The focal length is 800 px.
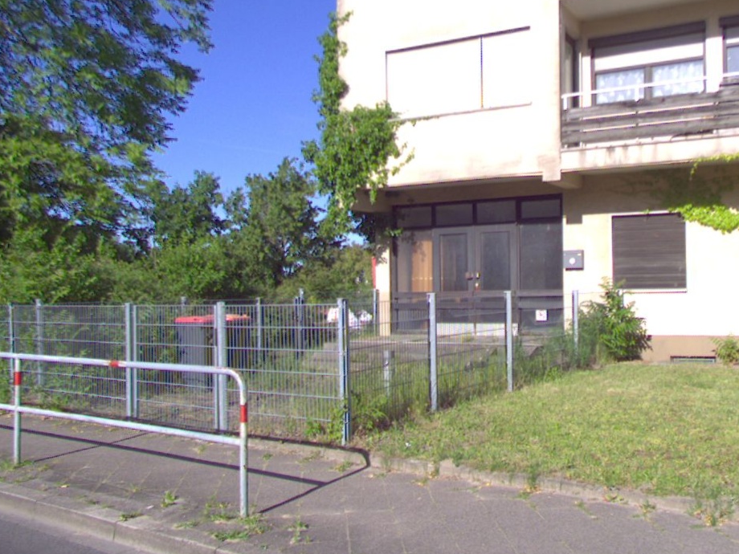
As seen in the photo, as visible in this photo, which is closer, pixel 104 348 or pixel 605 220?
pixel 104 348

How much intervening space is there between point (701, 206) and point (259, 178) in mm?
38183

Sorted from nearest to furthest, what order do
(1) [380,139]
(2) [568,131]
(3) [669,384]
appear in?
(3) [669,384]
(2) [568,131]
(1) [380,139]

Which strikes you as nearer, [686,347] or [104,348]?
[104,348]

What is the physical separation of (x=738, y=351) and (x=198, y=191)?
43.4m

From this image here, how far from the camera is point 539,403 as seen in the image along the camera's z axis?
908 cm

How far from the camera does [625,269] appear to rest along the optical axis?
14272mm

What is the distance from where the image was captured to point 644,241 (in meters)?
14.1

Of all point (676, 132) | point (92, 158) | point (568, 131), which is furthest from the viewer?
point (92, 158)

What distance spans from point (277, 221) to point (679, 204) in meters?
34.8

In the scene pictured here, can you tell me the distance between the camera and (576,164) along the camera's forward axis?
1338cm

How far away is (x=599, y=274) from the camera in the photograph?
14.4 meters

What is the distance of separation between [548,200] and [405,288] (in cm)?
400

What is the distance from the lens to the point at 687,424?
23.5ft

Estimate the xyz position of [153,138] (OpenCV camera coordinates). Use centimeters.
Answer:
(-460, -290, 1786)

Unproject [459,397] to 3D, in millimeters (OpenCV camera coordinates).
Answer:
(1021, 1311, 8923)

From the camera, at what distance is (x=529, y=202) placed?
15367 mm

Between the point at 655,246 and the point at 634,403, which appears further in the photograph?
the point at 655,246

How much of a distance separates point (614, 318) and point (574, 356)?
83.5 inches

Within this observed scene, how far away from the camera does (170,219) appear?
50.8m

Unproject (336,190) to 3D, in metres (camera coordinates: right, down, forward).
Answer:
(-0.61, -1.66, 16.09)

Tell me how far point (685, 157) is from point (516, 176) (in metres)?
2.91

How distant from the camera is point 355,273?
44.4m
